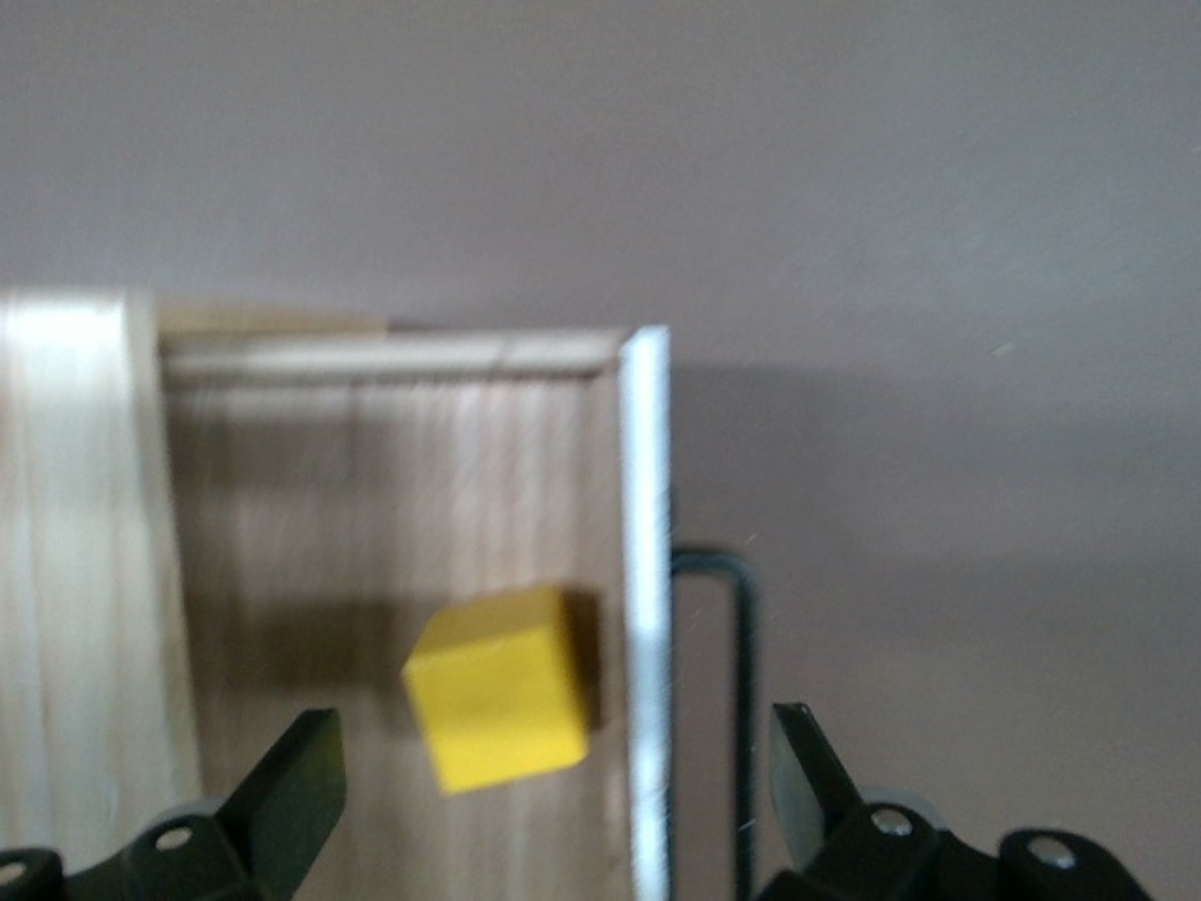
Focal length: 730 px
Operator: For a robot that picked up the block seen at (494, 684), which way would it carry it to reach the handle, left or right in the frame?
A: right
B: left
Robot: A
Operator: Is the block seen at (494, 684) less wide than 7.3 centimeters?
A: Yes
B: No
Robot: A
